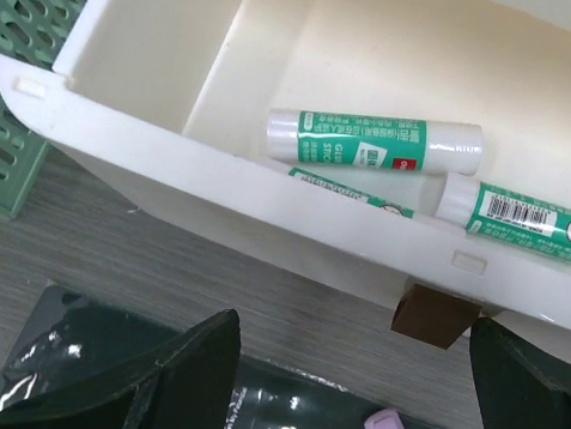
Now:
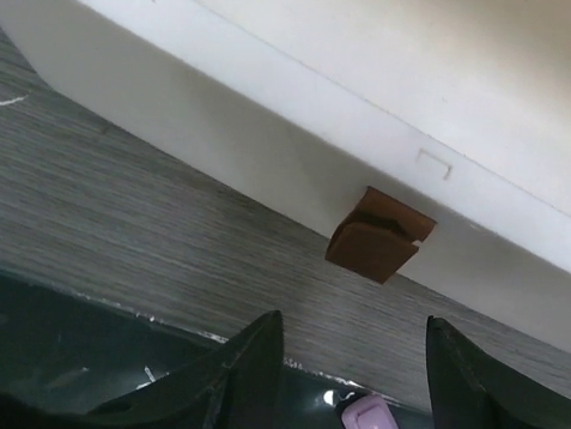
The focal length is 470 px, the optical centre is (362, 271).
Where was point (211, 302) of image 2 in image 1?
[273, 338]
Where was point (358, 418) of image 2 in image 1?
[375, 425]
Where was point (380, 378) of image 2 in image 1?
[398, 397]
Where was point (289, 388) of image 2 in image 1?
[327, 402]
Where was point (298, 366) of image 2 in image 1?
[334, 385]
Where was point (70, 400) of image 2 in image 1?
hidden
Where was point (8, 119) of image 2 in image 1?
[148, 217]
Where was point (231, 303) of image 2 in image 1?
[287, 339]
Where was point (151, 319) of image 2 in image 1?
hidden
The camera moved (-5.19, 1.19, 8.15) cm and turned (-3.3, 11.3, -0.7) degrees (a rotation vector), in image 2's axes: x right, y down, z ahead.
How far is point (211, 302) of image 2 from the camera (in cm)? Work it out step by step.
Match in image 1: (273, 338)
Lens distortion: small
Corrected for the turn = (273, 338) rotated by (3.3, -11.3, 0.7) degrees = (172, 312)
Parallax in x = 172 − 211 = -39 px
Pixels from centre = 172 − 362 = -190 px
Depth = (focal length × move right − pixels from centre × move ahead) ÷ parallax = (470 × (-5.19) − (-190) × 8.15) ÷ (-39) = (-2439.3 − (-1548.5)) ÷ (-39) = -890.8 ÷ (-39) = 22.8 cm
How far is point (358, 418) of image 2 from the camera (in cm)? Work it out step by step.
Match in image 1: (375, 425)
Lens distortion: small
Corrected for the turn = (375, 425) rotated by (3.3, -11.3, 0.7) degrees = (280, 397)
Parallax in x = 280 − 358 = -78 px
Pixels from centre = 280 − 362 = -82 px
Depth = (focal length × move right − pixels from centre × move ahead) ÷ parallax = (470 × (-5.19) − (-82) × 8.15) ÷ (-78) = (-2439.3 − (-668.3)) ÷ (-78) = -1771 ÷ (-78) = 22.7 cm
